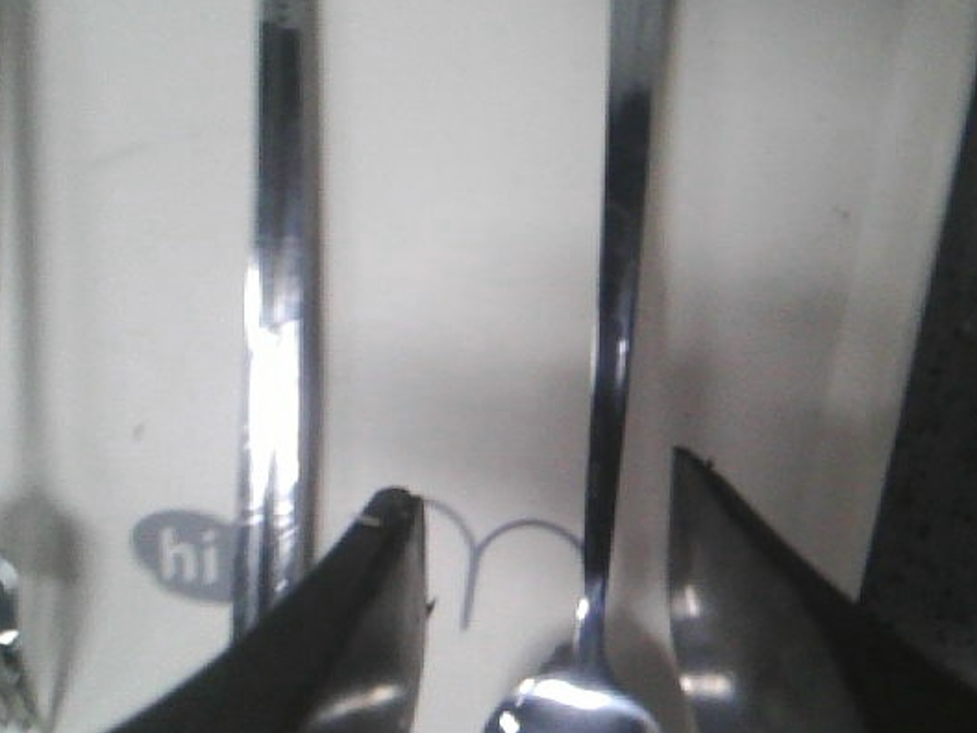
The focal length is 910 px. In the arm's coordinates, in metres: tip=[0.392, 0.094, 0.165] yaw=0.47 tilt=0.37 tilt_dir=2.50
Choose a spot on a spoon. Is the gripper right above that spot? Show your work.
Spoon: at (570, 715)
Where the gripper would land: (598, 472)
Gap right in the image ≈ -0.006 m
Gap up in the image ≈ -0.044 m
Image right, in the arm's axes = (cos(yaw), sin(yaw)) = (cos(0.47), sin(0.47)) = (0.892, 0.453)
Image up, in the arm's axes = (-sin(yaw), cos(yaw)) = (-0.453, 0.892)
Move = gap right × image right + gap up × image up = -0.006 × (0.892, 0.453) + (-0.044) × (-0.453, 0.892) = (0.015, -0.042) m
Goal = tip + move = (0.392, 0.094) + (0.015, -0.042) = (0.407, 0.052) m
Length of the move = √(0.015² + (-0.042)²) = 0.045 m
Lined up (within 0.02 m)? 0.045 ≥ 0.02, so no
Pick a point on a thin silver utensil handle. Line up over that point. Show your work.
Thin silver utensil handle: at (278, 456)
Where the gripper would land: (598, 472)
Gap right in the image ≈ -0.061 m
Gap up in the image ≈ 0.002 m
Image right, in the arm's axes = (cos(yaw), sin(yaw)) = (cos(0.47), sin(0.47)) = (0.892, 0.453)
Image up, in the arm's axes = (-sin(yaw), cos(yaw)) = (-0.453, 0.892)
Move = gap right × image right + gap up × image up = -0.061 × (0.892, 0.453) + 0.002 × (-0.453, 0.892) = (-0.055, -0.026) m
Goal = tip + move = (0.392, 0.094) + (-0.055, -0.026) = (0.337, 0.068) m
Length of the move = √((-0.055)² + (-0.026)²) = 0.061 m
Already lined up (within 0.02 m)? 0.061 ≥ 0.02, so no
